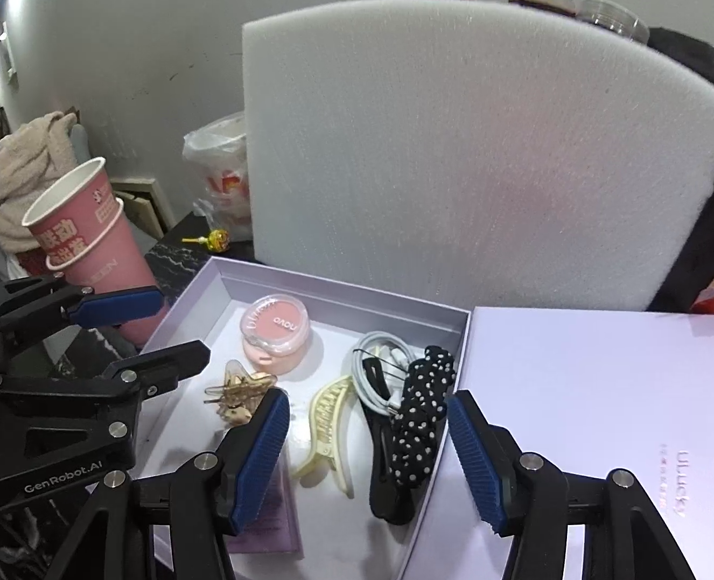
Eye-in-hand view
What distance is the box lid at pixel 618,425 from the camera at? The box lid at pixel 618,425 sits about 11.8 centimeters away.
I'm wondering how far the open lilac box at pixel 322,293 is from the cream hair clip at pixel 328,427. Just about 10.1 centimeters.
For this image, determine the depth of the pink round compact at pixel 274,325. Looks like 24.7 centimeters.
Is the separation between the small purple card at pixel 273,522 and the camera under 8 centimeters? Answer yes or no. no
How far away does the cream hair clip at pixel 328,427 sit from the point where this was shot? I'd say 20.3 centimeters.
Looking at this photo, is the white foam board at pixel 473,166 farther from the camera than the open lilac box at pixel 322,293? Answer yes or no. no
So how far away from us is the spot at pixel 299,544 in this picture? Roughly 16.1 centimeters from the viewpoint.
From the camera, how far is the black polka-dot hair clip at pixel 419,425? Roughly 17.0 centimeters.
